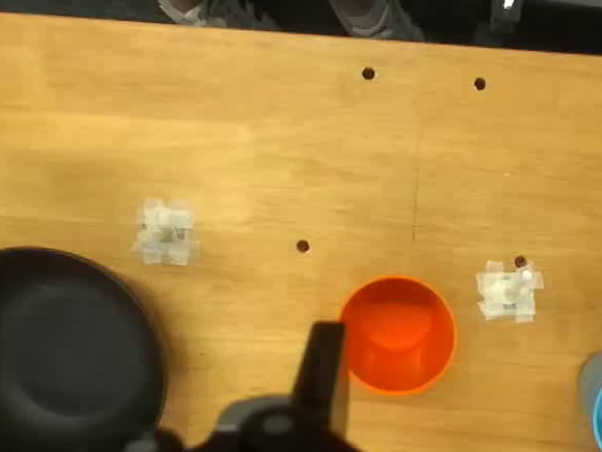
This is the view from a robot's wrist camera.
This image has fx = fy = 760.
distance between the orange cup near (x=404, y=339) and the black bowl near (x=30, y=370): 275 mm
3D distance between the point at (x=438, y=307) and the point at (x=331, y=340): 390 mm
straight-line distance the point at (x=512, y=22) to the point at (x=351, y=174): 160 mm
the black bowl near (x=30, y=370) camera range: 585 mm
Distance (the point at (x=289, y=263), the point at (x=370, y=405)): 122 mm
range to the orange cup near (x=404, y=339): 553 mm
depth of the point at (x=351, y=174): 553 mm
the point at (x=36, y=178) depth value: 581 mm
